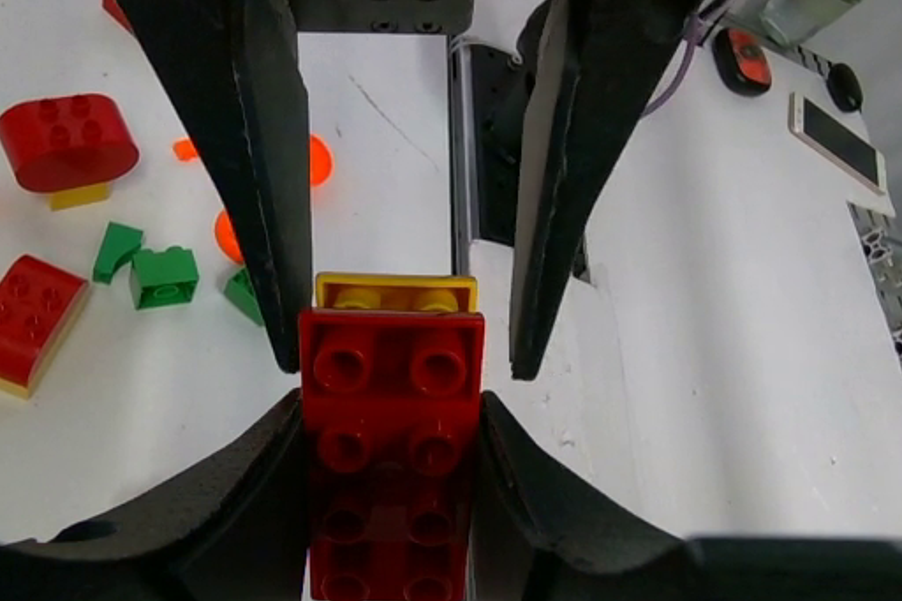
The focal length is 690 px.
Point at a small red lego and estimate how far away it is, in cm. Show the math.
Position in the image: (64, 141)
Endpoints: (58, 100), (77, 187)
Apparent size = √((77 - 58)² + (187 - 100)²) = 89 px
Actual size ≈ 4.6 cm
Distance = focal length × actual size / apparent size = 690 × 4.6 / 89 = 35.7 cm
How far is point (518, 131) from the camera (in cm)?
52.4
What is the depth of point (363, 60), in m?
0.54
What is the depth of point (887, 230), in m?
0.79
